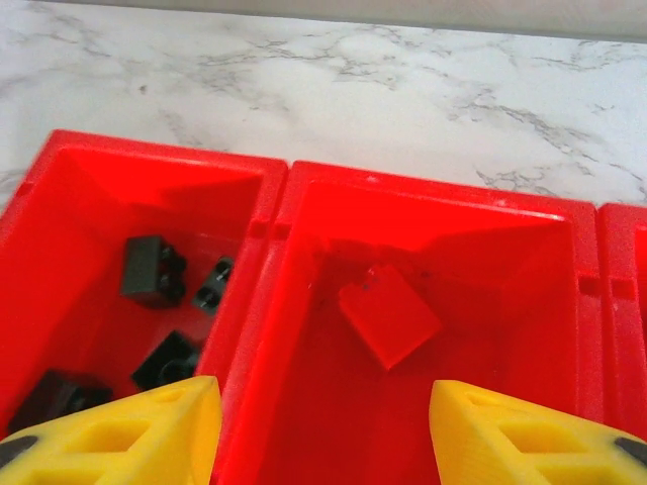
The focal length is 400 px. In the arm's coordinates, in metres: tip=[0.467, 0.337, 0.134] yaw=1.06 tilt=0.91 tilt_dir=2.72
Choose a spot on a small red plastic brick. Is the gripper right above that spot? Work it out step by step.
Small red plastic brick: pixel (394, 320)
Spot straight below the gripper: (350, 425)
Gap right in the picture ≈ 0.022 m
Gap up in the picture ≈ 0.042 m
Picture right, in the arm's axes = (cos(yaw), sin(yaw)) = (cos(1.06), sin(1.06)) = (0.489, 0.872)
Picture up, in the arm's axes = (-sin(yaw), cos(yaw)) = (-0.872, 0.489)
Move = gap right · picture right + gap up · picture up = 0.022 · (0.489, 0.872) + 0.042 · (-0.872, 0.489) = (-0.026, 0.040) m
Goal = tip + move = (0.467, 0.337) + (-0.026, 0.040) = (0.441, 0.377) m
Distance to move = √((-0.026)² + 0.040²) = 0.048 m
Lined up (within 0.02 m)? 0.048 ≥ 0.02, so no
